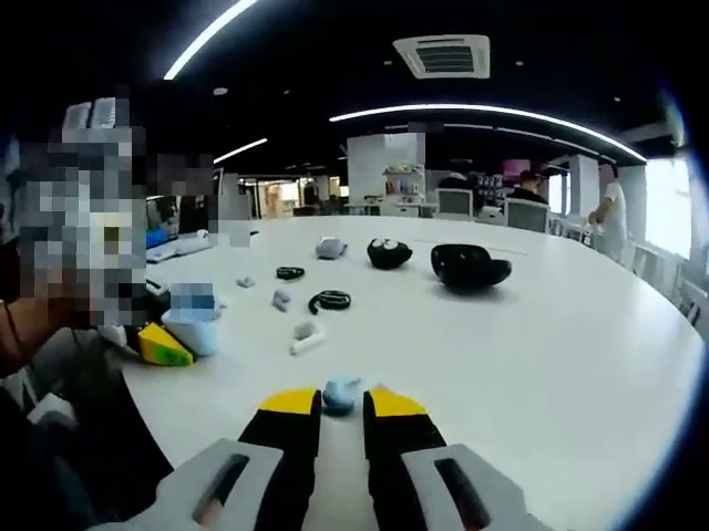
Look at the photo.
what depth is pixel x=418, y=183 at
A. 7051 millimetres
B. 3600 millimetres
B.
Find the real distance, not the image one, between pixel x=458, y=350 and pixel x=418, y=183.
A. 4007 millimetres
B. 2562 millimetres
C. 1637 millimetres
A.
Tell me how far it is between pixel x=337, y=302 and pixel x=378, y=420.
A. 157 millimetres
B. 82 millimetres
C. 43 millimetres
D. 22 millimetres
A.
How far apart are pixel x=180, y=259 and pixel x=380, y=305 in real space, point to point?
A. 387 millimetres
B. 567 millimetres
B.
